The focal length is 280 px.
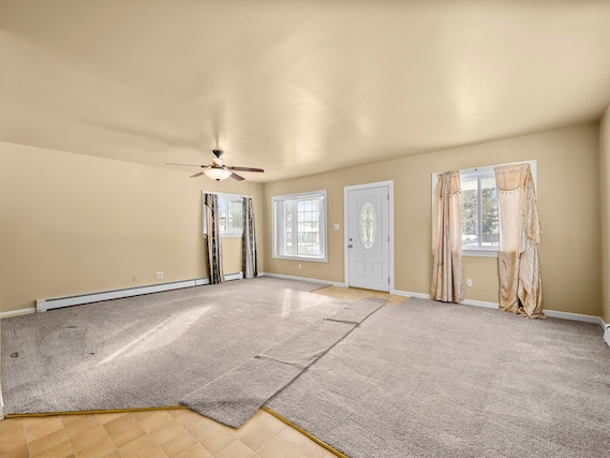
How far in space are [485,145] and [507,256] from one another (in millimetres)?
1722

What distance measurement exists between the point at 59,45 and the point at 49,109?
1478mm

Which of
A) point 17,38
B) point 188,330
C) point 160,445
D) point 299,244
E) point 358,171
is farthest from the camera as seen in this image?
point 299,244

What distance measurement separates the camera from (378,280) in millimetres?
5522

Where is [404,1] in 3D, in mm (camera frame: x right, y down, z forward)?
(585, -1326, 1637)

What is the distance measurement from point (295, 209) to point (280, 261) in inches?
55.2

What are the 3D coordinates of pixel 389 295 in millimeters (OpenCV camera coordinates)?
(1578, 1236, 5204)

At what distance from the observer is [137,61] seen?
2296 mm

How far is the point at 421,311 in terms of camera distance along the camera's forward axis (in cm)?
413

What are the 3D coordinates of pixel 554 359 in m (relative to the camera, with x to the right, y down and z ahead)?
(2.31, 1.21, 2.53)

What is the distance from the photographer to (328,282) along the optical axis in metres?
6.38

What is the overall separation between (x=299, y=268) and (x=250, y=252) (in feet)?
4.40

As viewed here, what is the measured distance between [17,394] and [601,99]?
5912 mm

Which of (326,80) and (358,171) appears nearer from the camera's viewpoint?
(326,80)

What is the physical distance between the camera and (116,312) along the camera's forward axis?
4.39 m

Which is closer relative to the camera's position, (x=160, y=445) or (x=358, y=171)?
(x=160, y=445)

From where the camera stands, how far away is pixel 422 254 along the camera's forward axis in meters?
4.91

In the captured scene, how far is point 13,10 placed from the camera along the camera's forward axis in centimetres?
180

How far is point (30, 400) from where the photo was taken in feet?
7.09

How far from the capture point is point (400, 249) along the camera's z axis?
5196 mm

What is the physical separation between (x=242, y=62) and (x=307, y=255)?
5.15 meters

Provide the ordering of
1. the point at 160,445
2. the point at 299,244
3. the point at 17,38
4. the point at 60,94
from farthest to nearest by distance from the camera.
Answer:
the point at 299,244 > the point at 60,94 > the point at 17,38 > the point at 160,445
